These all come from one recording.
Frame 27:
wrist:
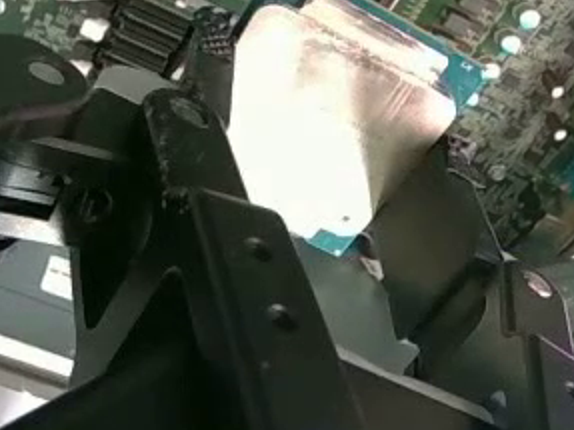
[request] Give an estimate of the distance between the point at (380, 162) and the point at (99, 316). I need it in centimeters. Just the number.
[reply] 6.7
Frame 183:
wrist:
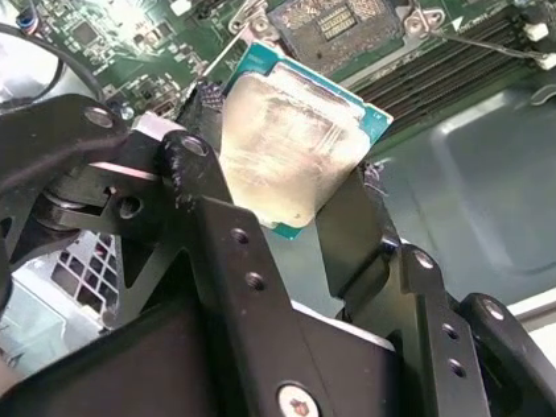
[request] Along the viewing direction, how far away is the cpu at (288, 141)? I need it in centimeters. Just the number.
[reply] 14.3
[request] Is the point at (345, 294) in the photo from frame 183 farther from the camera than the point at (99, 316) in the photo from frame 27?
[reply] yes
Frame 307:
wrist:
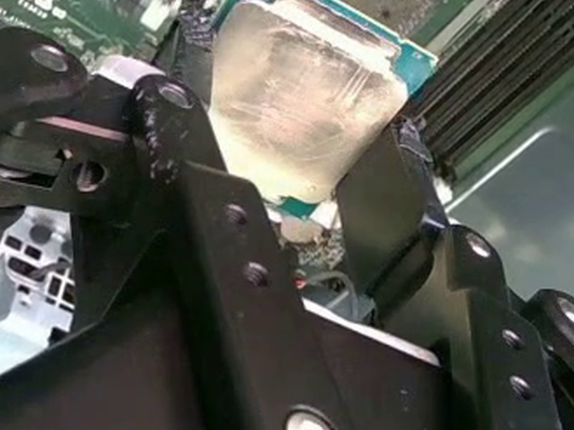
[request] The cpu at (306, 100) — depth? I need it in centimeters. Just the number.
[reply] 14.4
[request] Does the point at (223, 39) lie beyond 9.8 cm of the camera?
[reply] yes
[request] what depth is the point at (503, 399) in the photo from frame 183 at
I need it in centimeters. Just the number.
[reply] 10.4
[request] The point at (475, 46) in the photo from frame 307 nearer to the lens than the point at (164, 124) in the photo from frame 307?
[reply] no
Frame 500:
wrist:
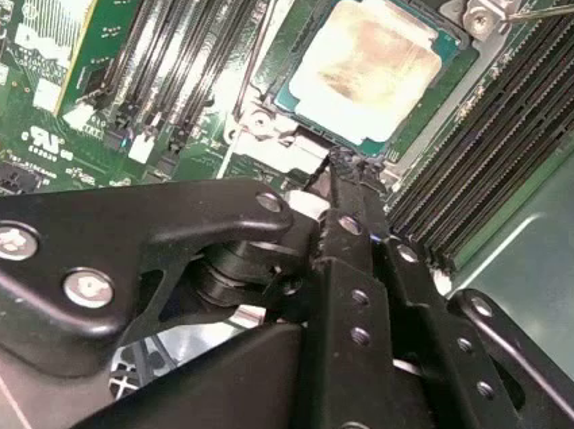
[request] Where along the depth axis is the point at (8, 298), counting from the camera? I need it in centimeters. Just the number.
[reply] 6.4
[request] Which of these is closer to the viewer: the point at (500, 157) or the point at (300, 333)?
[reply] point at (300, 333)
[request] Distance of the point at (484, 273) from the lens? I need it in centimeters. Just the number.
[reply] 23.1
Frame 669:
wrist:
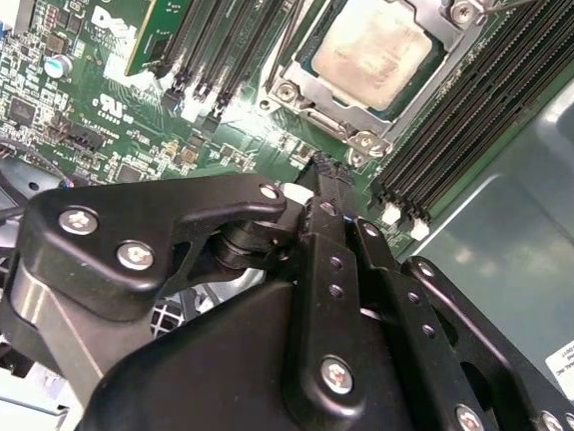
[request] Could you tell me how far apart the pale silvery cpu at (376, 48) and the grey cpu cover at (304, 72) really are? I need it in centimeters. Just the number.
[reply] 3.3
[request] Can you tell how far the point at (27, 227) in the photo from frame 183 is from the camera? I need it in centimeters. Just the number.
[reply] 9.4
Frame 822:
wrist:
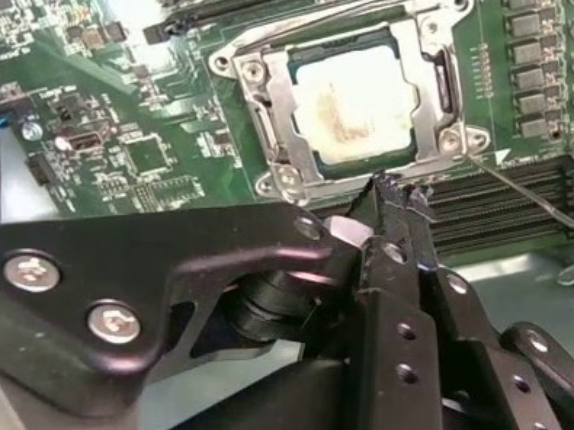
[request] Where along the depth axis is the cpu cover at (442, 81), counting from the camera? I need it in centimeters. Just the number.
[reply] 22.2
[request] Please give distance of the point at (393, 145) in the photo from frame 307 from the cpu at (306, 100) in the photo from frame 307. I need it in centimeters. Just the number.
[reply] 2.1
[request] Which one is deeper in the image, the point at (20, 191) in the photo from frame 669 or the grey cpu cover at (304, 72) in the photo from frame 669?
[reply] point at (20, 191) in the photo from frame 669
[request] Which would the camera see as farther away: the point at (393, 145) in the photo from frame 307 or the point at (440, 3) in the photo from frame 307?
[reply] point at (440, 3) in the photo from frame 307
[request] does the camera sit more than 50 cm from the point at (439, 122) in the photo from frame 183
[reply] no
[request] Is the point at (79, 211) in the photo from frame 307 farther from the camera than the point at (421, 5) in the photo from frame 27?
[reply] no
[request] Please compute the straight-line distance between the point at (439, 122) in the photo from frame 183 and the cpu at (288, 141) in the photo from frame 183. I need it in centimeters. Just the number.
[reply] 21.1
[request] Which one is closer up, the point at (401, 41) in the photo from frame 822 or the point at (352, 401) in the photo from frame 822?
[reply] point at (352, 401) in the photo from frame 822
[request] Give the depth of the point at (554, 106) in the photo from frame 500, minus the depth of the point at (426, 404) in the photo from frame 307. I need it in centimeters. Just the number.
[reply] 10.7
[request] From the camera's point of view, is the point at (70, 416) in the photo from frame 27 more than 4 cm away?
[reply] yes
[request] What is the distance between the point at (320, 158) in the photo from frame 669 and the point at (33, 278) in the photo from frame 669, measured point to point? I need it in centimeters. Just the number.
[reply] 11.6
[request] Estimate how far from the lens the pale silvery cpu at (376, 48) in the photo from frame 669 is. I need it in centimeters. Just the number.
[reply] 17.0
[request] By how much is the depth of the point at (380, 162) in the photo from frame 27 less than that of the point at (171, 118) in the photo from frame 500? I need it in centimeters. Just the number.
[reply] 5.2
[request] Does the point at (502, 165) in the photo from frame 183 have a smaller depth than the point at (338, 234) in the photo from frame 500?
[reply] no
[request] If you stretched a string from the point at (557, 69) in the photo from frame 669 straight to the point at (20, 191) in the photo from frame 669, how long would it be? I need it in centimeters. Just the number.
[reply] 29.3
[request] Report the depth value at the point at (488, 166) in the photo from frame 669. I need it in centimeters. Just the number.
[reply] 20.9
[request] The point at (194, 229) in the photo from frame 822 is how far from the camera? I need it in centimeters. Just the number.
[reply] 9.5
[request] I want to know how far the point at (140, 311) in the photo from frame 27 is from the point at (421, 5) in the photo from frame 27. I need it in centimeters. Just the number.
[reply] 24.8
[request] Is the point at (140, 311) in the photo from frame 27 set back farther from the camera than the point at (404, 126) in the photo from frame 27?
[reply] no
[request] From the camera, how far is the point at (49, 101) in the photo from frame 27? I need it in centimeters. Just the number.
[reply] 9.7
